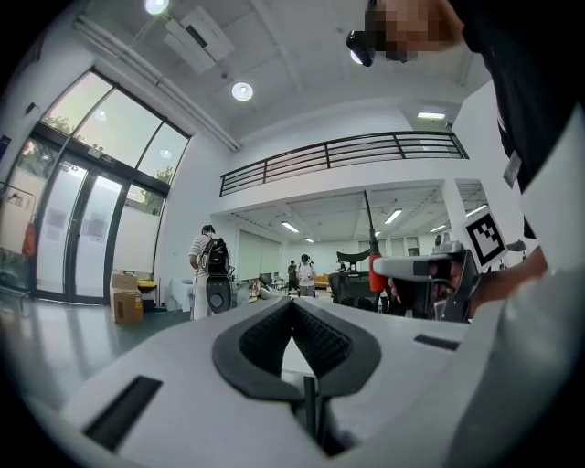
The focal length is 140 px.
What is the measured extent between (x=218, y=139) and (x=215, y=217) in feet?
8.147

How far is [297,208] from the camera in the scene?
12.217ft

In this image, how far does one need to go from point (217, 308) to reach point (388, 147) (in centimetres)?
395.3

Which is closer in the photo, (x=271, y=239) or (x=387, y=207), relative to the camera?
(x=387, y=207)

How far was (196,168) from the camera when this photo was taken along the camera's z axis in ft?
9.832

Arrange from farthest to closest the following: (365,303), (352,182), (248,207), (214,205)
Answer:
(214,205) > (248,207) > (352,182) > (365,303)

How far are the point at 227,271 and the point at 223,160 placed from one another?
3789mm

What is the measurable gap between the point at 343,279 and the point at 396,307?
26.64 inches

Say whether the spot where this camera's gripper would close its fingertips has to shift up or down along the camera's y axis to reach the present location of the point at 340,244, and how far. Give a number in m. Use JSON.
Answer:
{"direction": "down", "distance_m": 0.587}

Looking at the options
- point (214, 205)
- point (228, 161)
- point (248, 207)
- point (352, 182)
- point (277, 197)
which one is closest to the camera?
point (352, 182)

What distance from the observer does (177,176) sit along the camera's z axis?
2.568 meters

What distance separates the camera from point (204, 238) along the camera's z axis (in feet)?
5.262

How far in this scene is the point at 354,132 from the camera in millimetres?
2663

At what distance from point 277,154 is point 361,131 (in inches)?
84.44

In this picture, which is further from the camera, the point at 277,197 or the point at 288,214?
the point at 288,214

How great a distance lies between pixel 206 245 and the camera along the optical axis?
1.543 m

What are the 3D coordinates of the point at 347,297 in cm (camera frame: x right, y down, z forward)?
(56.7, 67.2, 124.7)

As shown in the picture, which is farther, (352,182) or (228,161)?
(228,161)

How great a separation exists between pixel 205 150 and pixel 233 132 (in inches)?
50.89

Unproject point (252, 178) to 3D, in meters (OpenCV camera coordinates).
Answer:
(-0.983, -1.333, 3.345)

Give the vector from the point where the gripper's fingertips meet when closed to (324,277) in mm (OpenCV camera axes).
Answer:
(1684, 2297, 6496)

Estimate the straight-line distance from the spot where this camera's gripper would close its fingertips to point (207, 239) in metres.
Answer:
1.841

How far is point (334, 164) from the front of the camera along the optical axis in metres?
2.621

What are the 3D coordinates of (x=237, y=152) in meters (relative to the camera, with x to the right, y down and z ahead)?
(-1.769, -2.580, 4.010)

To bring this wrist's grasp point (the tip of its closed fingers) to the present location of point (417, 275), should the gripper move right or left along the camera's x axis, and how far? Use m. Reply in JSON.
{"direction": "right", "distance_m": 0.151}

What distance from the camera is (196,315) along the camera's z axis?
52.33 inches

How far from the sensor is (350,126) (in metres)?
2.728
